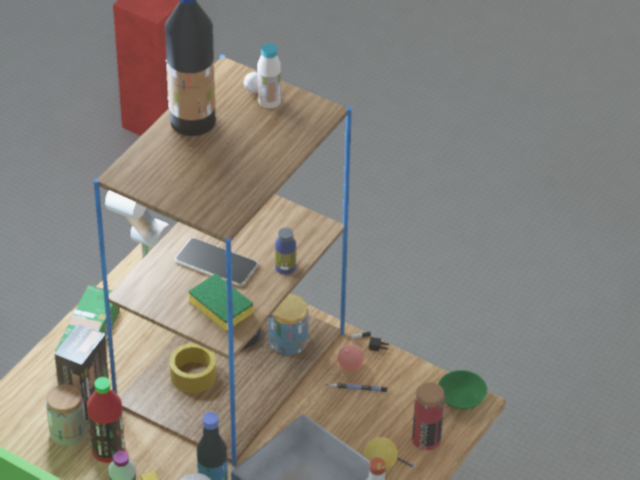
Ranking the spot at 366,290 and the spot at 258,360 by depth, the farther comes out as the spot at 366,290.
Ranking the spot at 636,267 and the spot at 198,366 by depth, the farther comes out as the spot at 636,267.
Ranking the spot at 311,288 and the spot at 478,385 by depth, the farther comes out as the spot at 311,288.
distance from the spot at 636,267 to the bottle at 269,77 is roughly 2.14 m
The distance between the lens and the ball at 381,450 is 4.05 m.
